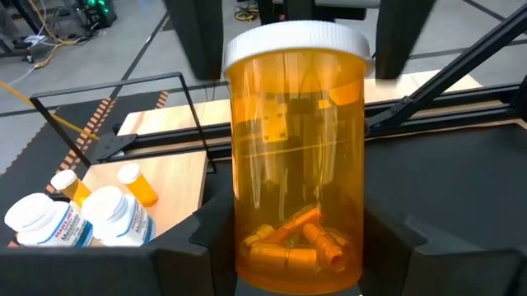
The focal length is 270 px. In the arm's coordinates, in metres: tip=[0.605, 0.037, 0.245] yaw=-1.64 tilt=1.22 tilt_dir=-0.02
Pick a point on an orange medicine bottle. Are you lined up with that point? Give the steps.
Orange medicine bottle: at (297, 164)
Going straight down, the gripper lands at: (290, 197)
Gap right in the picture: about 0.004 m
Gap up in the picture: about -0.023 m (as if seen from straight overhead; perspective puts the point's pixel above the landing spot)
Picture right, in the arm's axes = (cos(yaw), sin(yaw)) = (cos(-1.64), sin(-1.64)) = (-0.069, -0.998)
Picture up, in the arm's axes = (-sin(yaw), cos(yaw)) = (0.998, -0.069)
Move = gap right * picture right + gap up * picture up = 0.004 * (-0.069, -0.998) + (-0.023) * (0.998, -0.069) = (-0.023, -0.002) m
Goal = tip + move = (0.605, 0.037) + (-0.023, -0.002) = (0.582, 0.035) m
Length of the move = sqrt((-0.023)^2 + (-0.002)^2) = 0.023 m
Lined up (within 0.02 m)? 0.023 >= 0.02, so no
